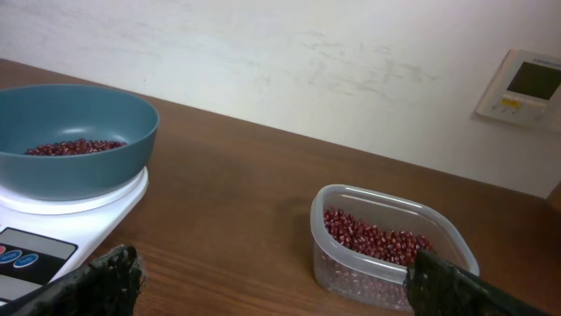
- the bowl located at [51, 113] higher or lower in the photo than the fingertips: higher
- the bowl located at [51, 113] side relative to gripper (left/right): left
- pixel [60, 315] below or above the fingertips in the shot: below
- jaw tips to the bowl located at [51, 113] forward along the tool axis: 255 millimetres
